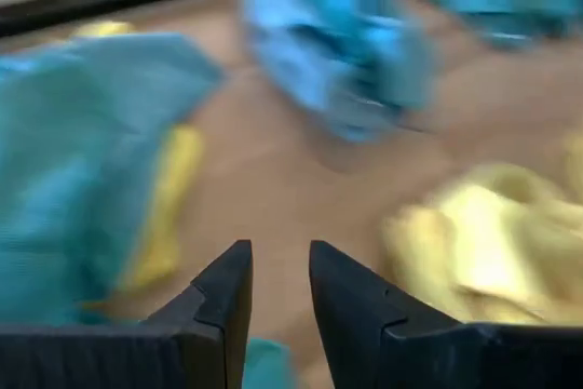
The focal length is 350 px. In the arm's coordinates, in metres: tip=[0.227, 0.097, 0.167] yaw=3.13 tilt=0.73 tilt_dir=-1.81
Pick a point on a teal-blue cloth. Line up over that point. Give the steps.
Teal-blue cloth: pixel (38, 124)
Going straight down, the gripper lands at: (222, 300)
Gap right in the picture ≈ -0.123 m
Gap up in the picture ≈ 0.093 m
Picture right, in the arm's axes = (cos(yaw), sin(yaw)) = (cos(3.13), sin(3.13)) = (-1.000, 0.012)
Picture up, in the arm's axes = (-sin(yaw), cos(yaw)) = (-0.012, -1.000)
Move = gap right × picture right + gap up × picture up = -0.123 × (-1.000, 0.012) + 0.093 × (-0.012, -1.000) = (0.122, -0.094) m
New position = tip + move = (0.227, 0.097) + (0.122, -0.094) = (0.349, 0.003) m
Length of the move = √(0.122² + (-0.094)²) = 0.154 m
Lined up before the move (within 0.02 m)? 0.154 ≥ 0.02, so no
